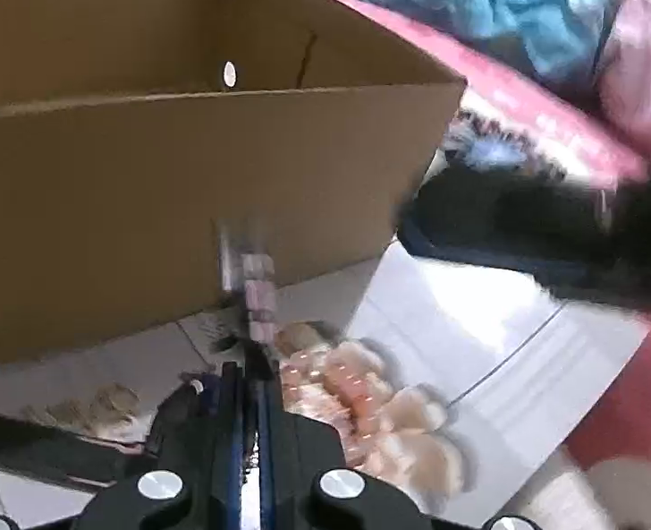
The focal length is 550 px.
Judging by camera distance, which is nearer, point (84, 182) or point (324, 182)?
point (84, 182)

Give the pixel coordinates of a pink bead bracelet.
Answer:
(353, 381)

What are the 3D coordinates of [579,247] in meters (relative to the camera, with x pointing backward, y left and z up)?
(-0.105, -0.053, 0.003)

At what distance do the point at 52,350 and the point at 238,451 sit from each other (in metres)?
0.14

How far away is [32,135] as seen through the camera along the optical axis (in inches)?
4.95

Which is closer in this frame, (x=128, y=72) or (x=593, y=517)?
(x=593, y=517)

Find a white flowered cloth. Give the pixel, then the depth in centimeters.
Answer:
(513, 336), 29.4 centimeters

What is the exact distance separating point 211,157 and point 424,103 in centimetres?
10.4

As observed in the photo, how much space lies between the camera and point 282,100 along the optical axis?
0.573 feet

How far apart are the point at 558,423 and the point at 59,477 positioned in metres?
0.23

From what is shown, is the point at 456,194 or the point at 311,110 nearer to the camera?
the point at 456,194

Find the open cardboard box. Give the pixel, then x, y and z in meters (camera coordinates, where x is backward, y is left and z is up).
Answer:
(67, 192), at (-0.147, 0.075, 0.021)

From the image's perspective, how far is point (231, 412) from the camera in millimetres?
101

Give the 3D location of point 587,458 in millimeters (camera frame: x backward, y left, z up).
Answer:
(-328, -182, -131)

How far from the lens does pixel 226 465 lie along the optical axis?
0.09m

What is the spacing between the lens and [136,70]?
0.36m

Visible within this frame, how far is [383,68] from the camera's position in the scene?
28.1 centimetres

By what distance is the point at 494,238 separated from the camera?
10.8 cm

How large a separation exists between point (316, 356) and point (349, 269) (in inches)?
2.71

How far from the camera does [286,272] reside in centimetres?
26.0
